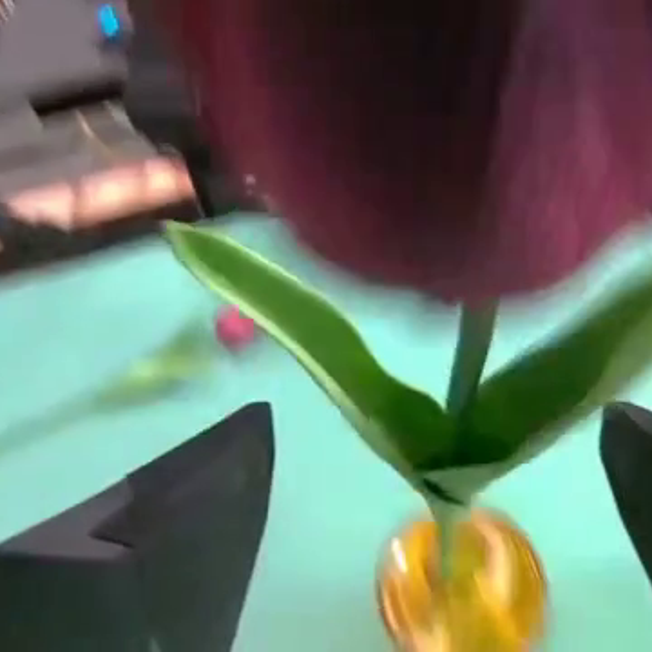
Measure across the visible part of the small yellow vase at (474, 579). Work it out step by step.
Actual size ≈ 7.1 cm
Opposite edges: (377, 579), (544, 579)
Size in the image = 544 − 377 = 167 px
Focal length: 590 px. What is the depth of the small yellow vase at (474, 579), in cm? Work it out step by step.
Distance = focal length × actual size ÷ size in the image = 590 × 7.1 ÷ 167 = 25.1 cm
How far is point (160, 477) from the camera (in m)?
0.073
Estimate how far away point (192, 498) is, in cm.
6.9
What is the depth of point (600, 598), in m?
0.311
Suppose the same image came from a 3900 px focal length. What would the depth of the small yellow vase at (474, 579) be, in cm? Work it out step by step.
Distance = focal length × actual size ÷ size in the image = 3900 × 7.1 ÷ 167 = 165.8 cm
